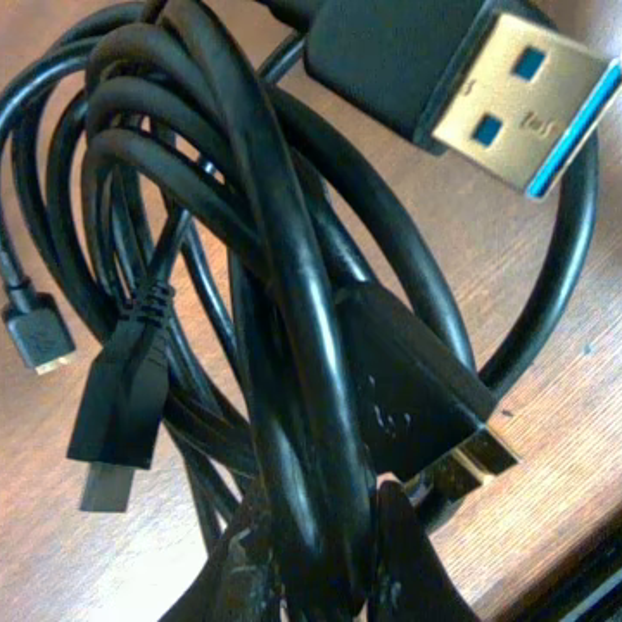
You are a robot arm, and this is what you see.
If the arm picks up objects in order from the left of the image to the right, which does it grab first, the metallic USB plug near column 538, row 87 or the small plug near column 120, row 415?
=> The small plug
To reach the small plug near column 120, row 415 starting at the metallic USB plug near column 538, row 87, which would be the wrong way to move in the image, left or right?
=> Right
